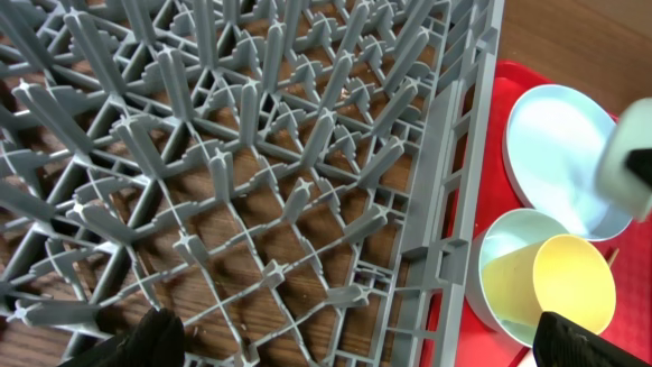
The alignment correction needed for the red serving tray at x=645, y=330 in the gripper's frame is three hundred twelve millimetres right and two hundred twenty-four millimetres down.
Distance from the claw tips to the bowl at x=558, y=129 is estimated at four hundred twenty-two millimetres.
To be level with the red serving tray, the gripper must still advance two hundred twenty millimetres.
